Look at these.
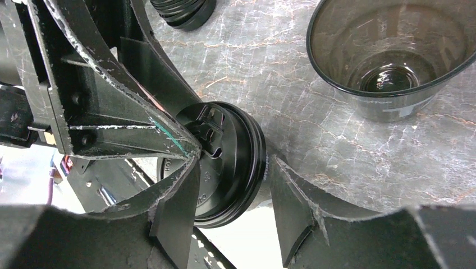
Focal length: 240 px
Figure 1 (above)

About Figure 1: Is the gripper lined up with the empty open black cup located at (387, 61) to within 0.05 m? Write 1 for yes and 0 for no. 0
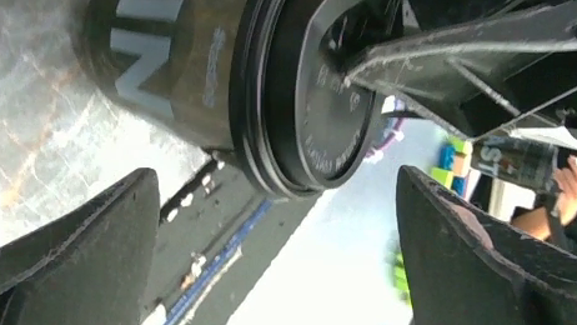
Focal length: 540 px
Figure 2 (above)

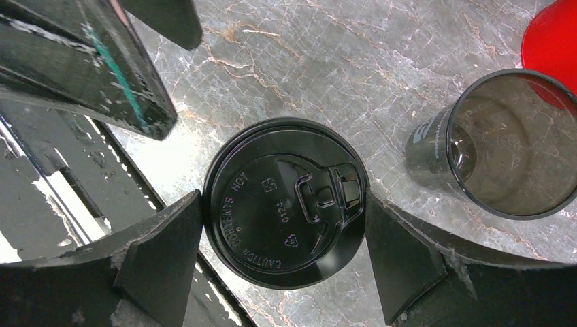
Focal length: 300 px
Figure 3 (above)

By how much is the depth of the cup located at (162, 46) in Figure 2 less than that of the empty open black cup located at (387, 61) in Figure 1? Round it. 0.04 m
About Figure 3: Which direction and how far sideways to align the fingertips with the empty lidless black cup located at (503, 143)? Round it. right: 0.17 m
